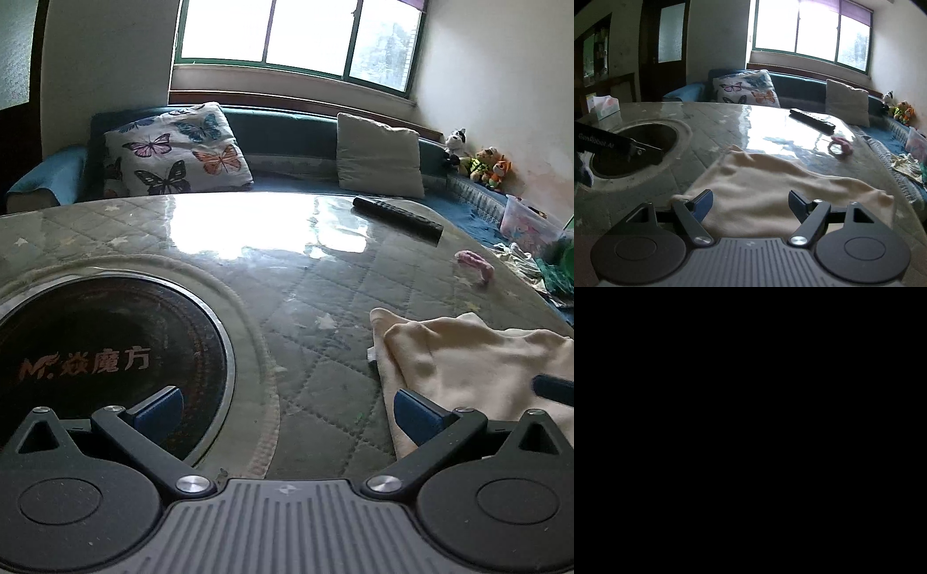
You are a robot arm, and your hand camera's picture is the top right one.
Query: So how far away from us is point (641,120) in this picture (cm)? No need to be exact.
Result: 43
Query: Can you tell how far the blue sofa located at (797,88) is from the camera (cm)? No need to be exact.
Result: 171
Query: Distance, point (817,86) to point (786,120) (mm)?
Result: 1513
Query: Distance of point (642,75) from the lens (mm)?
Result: 1941
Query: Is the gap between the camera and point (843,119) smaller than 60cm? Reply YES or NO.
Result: NO
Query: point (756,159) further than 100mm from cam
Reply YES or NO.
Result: YES
